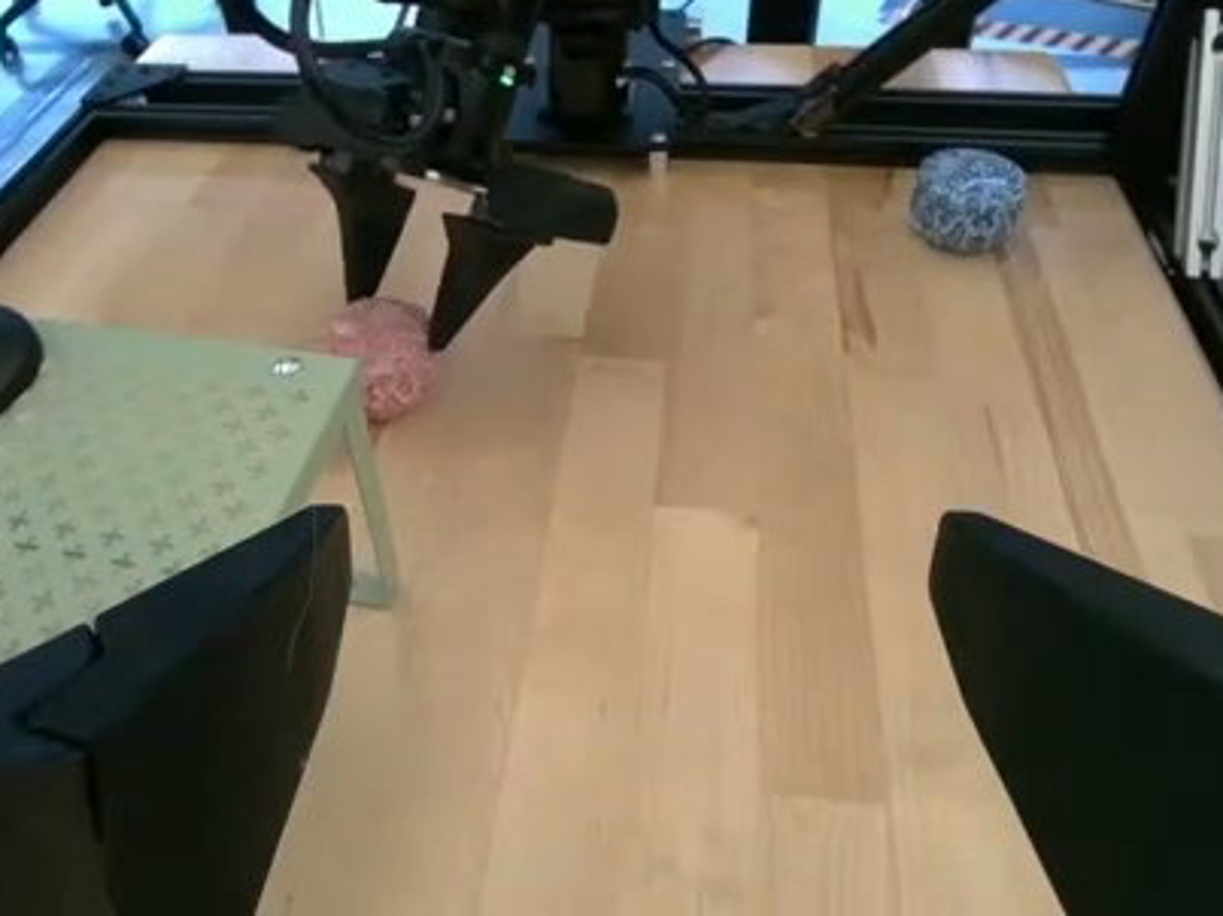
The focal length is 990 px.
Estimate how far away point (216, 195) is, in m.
0.677
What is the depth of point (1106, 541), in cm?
43.9
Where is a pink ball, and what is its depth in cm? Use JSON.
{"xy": [377, 335], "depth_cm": 50.3}
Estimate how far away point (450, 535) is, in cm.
45.6
